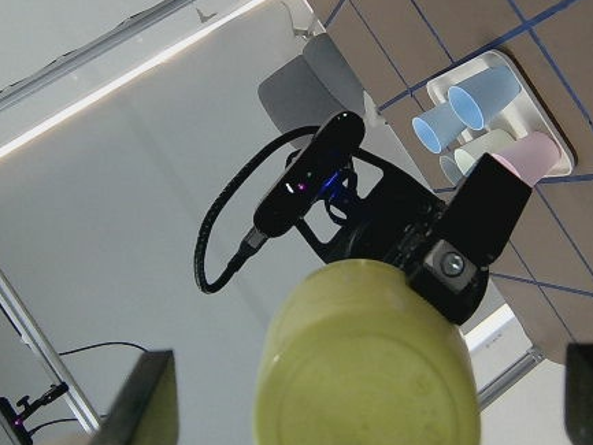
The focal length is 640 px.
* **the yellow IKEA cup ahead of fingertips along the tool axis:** 0.07m.
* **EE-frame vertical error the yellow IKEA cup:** 0.04m down.
